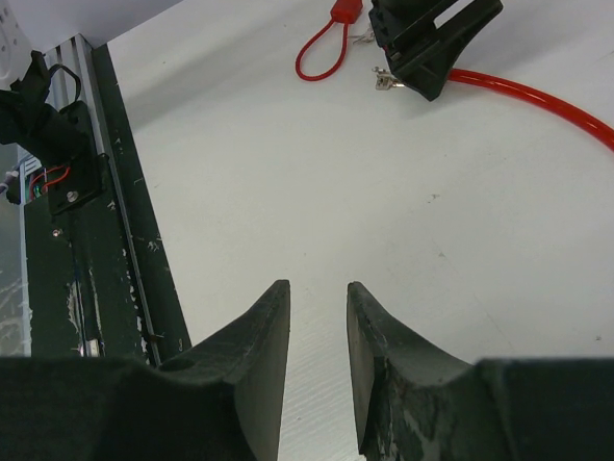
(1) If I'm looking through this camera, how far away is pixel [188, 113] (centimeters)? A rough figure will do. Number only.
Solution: 54
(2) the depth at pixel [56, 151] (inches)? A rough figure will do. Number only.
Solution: 21
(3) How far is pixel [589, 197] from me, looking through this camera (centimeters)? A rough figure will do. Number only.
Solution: 34
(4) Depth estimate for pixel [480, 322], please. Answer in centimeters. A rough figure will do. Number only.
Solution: 31
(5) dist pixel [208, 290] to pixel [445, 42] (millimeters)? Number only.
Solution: 313
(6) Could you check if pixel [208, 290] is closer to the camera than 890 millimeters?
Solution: Yep.
